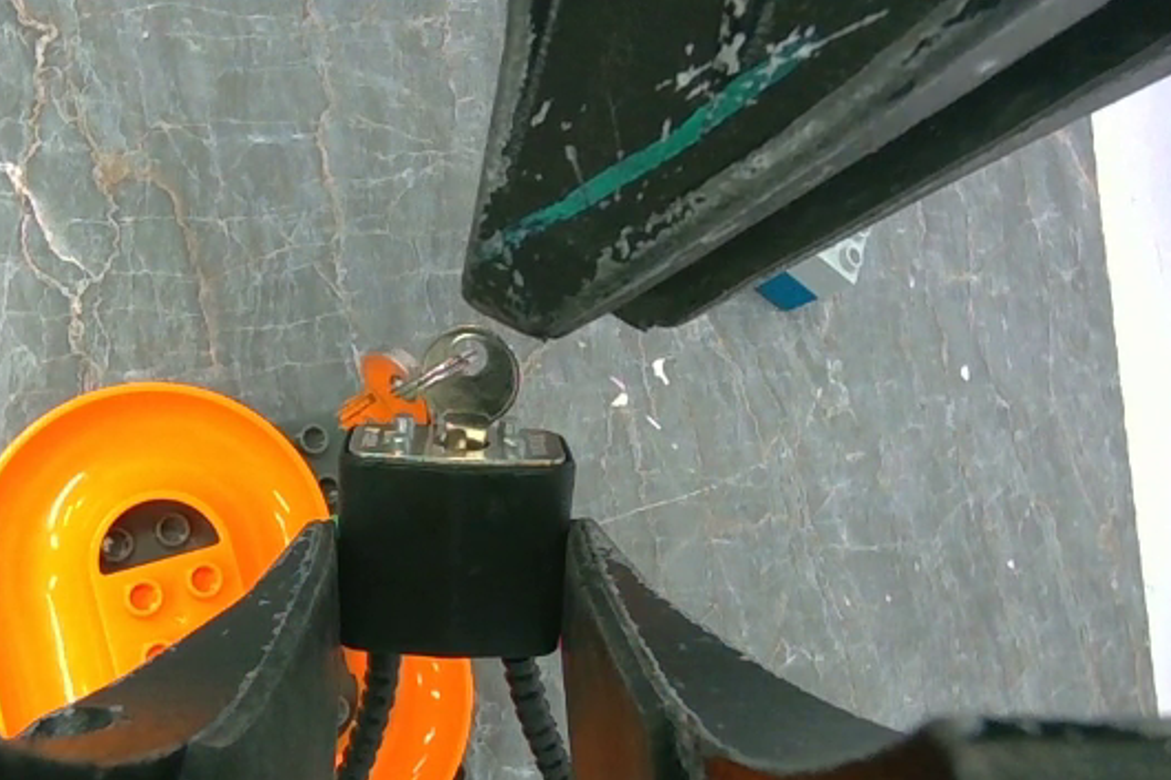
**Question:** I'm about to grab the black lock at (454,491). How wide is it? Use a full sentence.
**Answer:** The black lock at (454,491) measures 32 millimeters across.

